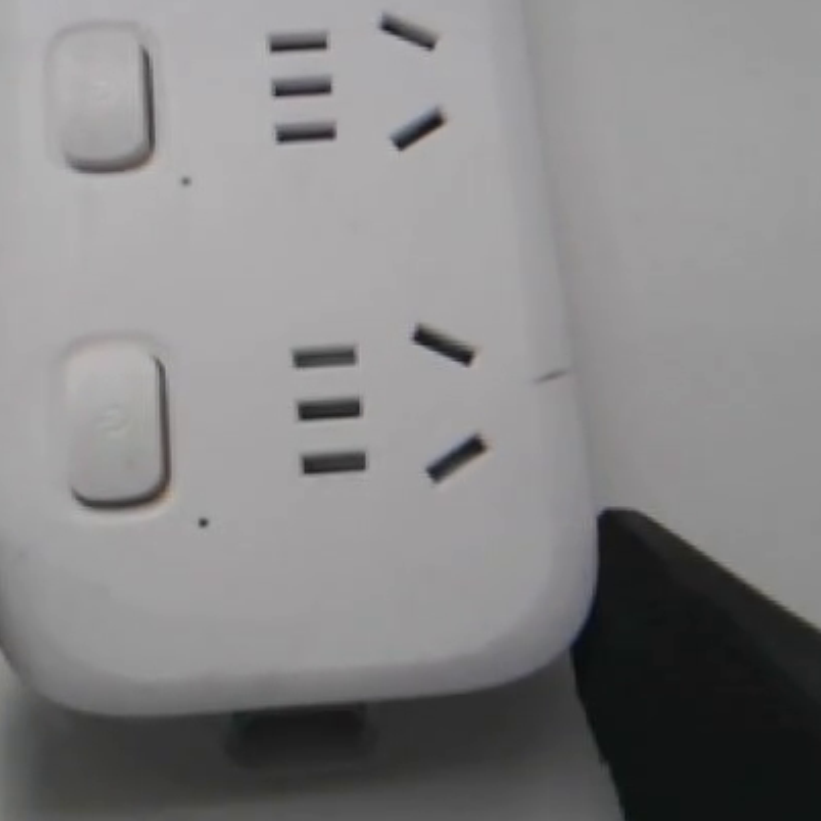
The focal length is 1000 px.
L/R offset to the power strip @ (288, 282) from the tips? (in cm)
Left 0.1 centimeters
up or down in the picture so the gripper points at the power strip @ (288, 282)
Up
How far ahead of the fingertips is the power strip @ (288, 282), measured along the gripper's pointing direction? (in cm)
1.3 centimeters
